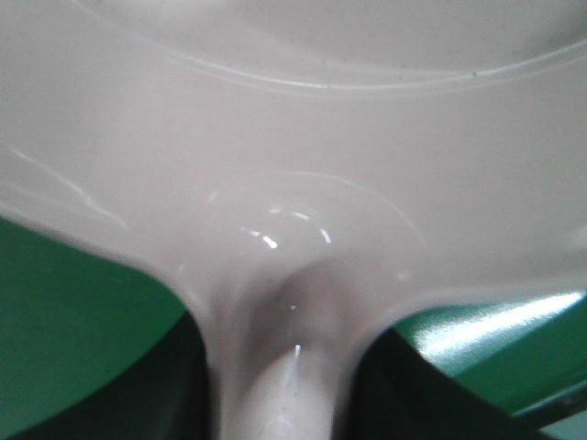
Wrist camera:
### For this image, determine the depth of the pink dustpan at (293, 165).
[A] 15.0 centimetres
[B] 29.8 centimetres
[C] 21.2 centimetres
A

### Quick one: depth of the point at (515, 389)?
[A] 29.9 centimetres
[B] 18.4 centimetres
B

### Who's closer to the camera, the point at (559, 283) or the point at (63, 165)?
[A] the point at (559, 283)
[B] the point at (63, 165)
B

### How far back from the lens is the point at (354, 49)?
[A] 46.2 centimetres
[B] 11.5 centimetres
[C] 23.1 centimetres
[D] 92.6 centimetres
B

### i need the depth for the point at (46, 145)
[A] 24.1 centimetres
[B] 11.8 centimetres
B

### What is the depth value of the point at (68, 150)?
[A] 5.5 centimetres
[B] 2.6 centimetres
[C] 11.9 centimetres
[D] 25.5 centimetres
C

